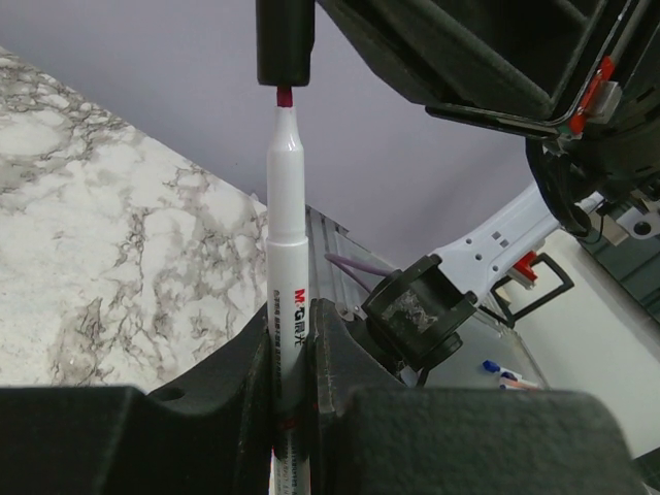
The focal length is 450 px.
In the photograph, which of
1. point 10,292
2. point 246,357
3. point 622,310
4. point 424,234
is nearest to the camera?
point 246,357

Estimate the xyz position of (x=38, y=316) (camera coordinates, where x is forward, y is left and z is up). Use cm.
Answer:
(29.4, 19.7, -4.6)

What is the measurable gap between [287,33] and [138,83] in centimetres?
55.8

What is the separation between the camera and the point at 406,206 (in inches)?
28.45

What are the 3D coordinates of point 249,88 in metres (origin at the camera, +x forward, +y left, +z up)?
(0.584, 0.106, 0.208)

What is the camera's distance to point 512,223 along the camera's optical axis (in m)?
0.428

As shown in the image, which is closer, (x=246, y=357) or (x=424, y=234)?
(x=246, y=357)

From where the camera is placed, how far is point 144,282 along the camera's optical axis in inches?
14.95

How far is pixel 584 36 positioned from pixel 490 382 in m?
0.670

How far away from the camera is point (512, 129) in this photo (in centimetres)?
13.3

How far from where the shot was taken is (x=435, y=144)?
2.170 feet

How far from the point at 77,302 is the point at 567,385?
2.444 m

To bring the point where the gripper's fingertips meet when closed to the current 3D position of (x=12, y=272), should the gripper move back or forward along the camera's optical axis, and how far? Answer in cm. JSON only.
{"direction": "forward", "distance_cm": 15.6}

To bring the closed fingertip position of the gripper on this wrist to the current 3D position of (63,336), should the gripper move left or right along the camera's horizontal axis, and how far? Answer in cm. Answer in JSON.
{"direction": "left", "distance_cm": 16.9}

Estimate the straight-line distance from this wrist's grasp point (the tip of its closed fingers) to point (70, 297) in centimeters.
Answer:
25.0

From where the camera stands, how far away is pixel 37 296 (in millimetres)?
303

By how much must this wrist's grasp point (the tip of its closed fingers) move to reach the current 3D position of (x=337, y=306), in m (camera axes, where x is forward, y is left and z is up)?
(0.398, -0.021, -0.052)

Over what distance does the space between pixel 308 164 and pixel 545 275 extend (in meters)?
1.694

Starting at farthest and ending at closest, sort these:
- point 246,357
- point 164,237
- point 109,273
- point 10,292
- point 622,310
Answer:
1. point 622,310
2. point 164,237
3. point 109,273
4. point 10,292
5. point 246,357

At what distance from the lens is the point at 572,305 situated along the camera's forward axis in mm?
2431

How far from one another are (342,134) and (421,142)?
11.7cm

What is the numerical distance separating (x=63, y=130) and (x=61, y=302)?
0.761ft

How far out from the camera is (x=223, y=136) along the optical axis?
2.019 feet

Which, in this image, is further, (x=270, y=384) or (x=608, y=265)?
(x=608, y=265)

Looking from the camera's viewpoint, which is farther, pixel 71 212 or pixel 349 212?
pixel 349 212

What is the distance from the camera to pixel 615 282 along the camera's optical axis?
2.318 metres

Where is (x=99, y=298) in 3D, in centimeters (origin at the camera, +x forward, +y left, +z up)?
(33.7, 17.7, -3.9)
